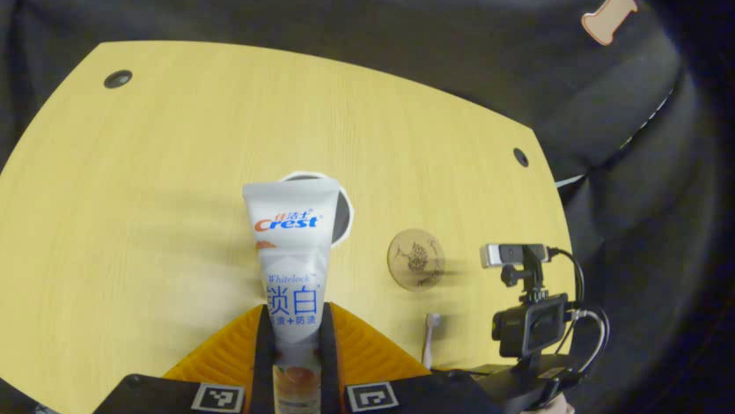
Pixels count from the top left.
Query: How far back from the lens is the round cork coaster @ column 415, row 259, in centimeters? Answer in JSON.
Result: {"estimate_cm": 40.7}
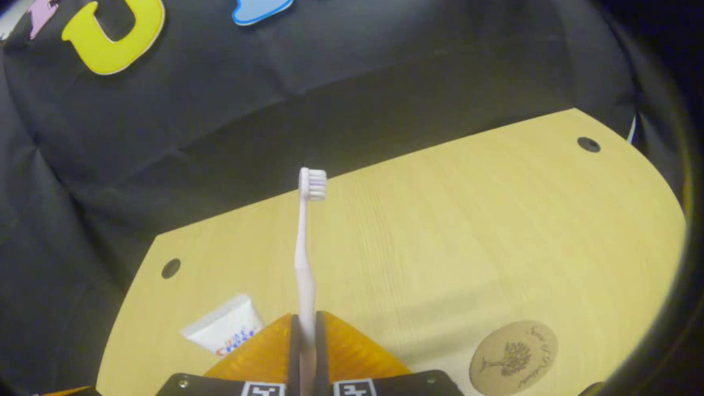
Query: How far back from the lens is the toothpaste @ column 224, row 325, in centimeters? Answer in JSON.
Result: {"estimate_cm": 11.9}
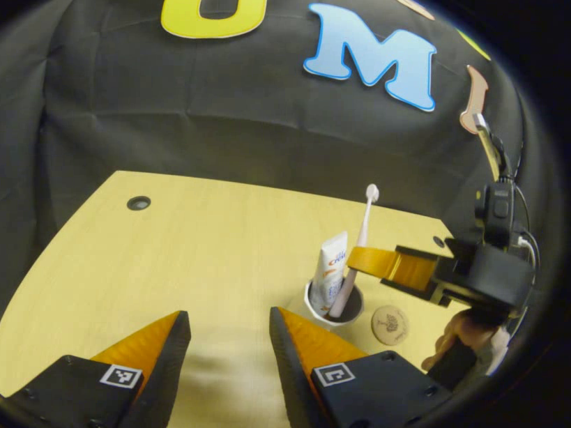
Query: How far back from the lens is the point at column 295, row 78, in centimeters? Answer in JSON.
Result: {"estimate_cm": 49.8}
